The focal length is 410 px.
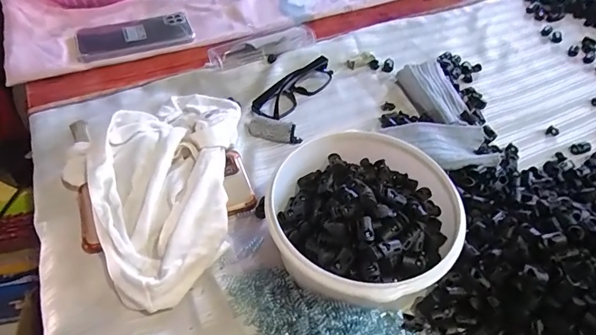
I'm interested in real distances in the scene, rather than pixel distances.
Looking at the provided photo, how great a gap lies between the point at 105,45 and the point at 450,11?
1.900ft

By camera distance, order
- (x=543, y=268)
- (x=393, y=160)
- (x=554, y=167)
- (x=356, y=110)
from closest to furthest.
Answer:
1. (x=543, y=268)
2. (x=393, y=160)
3. (x=554, y=167)
4. (x=356, y=110)

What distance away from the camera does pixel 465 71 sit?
57.7 cm

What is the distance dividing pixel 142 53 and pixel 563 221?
584mm

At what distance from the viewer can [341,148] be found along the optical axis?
0.40 metres

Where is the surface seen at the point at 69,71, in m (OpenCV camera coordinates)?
(-0.332, -0.138, 0.590)

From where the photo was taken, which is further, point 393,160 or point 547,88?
point 547,88

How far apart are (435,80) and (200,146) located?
1.024 ft

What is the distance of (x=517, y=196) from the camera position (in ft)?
1.29

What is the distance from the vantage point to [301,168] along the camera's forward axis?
387mm

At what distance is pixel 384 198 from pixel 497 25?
0.49 metres

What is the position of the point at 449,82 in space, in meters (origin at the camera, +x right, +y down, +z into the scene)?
(0.200, -0.111, 0.537)

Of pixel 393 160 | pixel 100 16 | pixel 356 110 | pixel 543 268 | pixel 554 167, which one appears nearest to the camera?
pixel 543 268

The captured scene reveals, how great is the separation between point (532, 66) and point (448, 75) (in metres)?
0.15

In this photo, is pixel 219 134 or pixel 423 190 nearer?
pixel 423 190

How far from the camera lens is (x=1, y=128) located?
35.27 inches

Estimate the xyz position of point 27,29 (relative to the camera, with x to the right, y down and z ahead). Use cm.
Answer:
(-38.5, -19.6, 58.0)

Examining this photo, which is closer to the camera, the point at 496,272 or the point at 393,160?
the point at 496,272

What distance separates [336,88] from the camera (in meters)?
0.56

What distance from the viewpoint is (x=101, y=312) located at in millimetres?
346

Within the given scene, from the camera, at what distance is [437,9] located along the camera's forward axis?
717mm

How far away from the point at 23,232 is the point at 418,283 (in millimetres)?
708

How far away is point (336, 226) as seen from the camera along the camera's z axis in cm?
33.1
